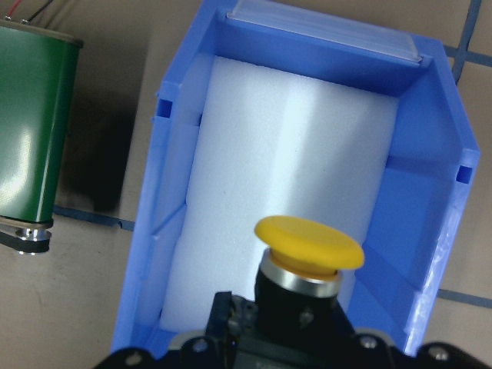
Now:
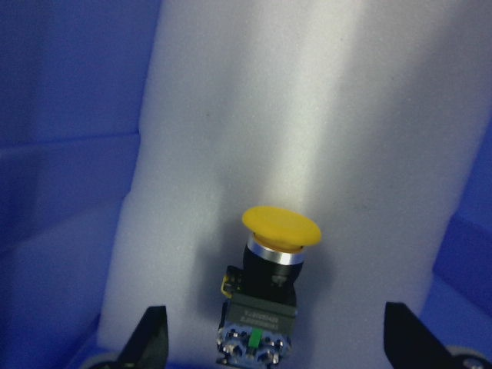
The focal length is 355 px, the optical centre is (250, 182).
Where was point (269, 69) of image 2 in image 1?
[257, 167]
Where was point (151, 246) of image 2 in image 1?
[192, 267]
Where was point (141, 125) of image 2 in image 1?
[187, 199]
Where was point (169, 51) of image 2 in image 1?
[202, 159]
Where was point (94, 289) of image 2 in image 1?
[162, 293]
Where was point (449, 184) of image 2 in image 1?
[359, 226]
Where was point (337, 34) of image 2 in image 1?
[293, 148]
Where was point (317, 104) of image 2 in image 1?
[284, 185]
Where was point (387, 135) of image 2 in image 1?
[323, 200]
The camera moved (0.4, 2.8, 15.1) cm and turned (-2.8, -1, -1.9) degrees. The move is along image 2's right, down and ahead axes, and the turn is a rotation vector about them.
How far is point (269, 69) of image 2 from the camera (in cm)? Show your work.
Same point in image 1: (257, 167)
Lens distortion: small
With the camera's turn undone = (257, 167) rotated by (2.8, 1, 1.9) degrees = (264, 150)
Parallax in y = 150 - 69 = 81 px
Pixels from centre = 150 - 182 = -32 px
Depth = (focal length * move down - pixels from centre * move ahead) / parallax = (355 * 2.8 - (-32) * 15.1) / 81 = (994 - (-483.2)) / 81 = 1477.2 / 81 = 18.2 cm
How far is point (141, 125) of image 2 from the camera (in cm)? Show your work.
Same point in image 1: (187, 199)
Lens distortion: small
With the camera's turn undone = (187, 199) rotated by (2.8, 1, 1.9) degrees = (193, 180)
Parallax in y = 180 - 125 = 55 px
Pixels from centre = 180 - 182 = -2 px
Depth = (focal length * move down - pixels from centre * move ahead) / parallax = (355 * 2.8 - (-2) * 15.1) / 55 = (994 - (-30.2)) / 55 = 1024.2 / 55 = 18.6 cm
